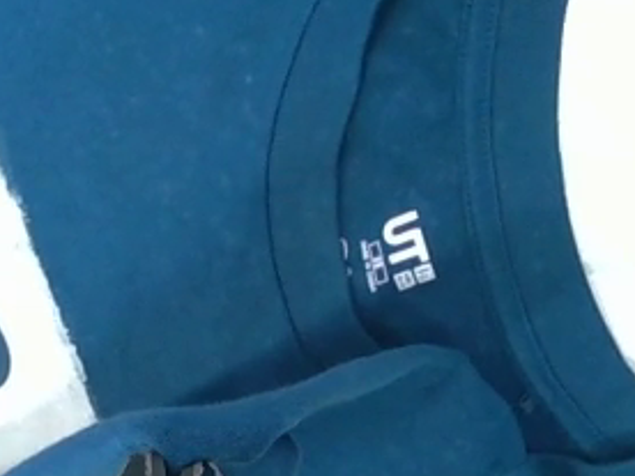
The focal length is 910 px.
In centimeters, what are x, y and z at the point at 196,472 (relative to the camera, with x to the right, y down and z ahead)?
(-1.7, 3.4, 12.7)

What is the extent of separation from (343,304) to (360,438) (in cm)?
4.1

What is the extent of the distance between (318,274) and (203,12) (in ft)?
0.284

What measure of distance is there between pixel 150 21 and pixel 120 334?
0.333 feet

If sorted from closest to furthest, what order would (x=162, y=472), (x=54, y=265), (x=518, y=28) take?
(x=162, y=472) → (x=518, y=28) → (x=54, y=265)

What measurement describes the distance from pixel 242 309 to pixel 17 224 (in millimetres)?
89

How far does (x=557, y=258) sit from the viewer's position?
265mm

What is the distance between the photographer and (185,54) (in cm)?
28.6

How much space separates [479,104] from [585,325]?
0.068 metres

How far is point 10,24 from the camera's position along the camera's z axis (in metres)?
0.302

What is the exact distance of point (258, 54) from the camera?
0.915 ft

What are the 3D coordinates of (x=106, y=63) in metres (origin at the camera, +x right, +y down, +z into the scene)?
(-0.068, -0.056, 0.294)

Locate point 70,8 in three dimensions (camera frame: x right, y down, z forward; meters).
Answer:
(-0.080, -0.074, 0.295)

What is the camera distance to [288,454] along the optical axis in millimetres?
280

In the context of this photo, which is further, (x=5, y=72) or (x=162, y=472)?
(x=5, y=72)

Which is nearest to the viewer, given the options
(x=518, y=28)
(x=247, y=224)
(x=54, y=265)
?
(x=518, y=28)

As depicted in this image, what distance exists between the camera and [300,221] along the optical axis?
0.281 m

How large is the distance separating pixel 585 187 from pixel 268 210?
3.54 inches

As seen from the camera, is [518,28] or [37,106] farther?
[37,106]

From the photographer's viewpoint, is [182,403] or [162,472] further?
[182,403]

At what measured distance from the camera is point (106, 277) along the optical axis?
303 millimetres

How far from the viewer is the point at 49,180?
305 mm

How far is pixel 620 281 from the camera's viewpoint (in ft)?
0.863
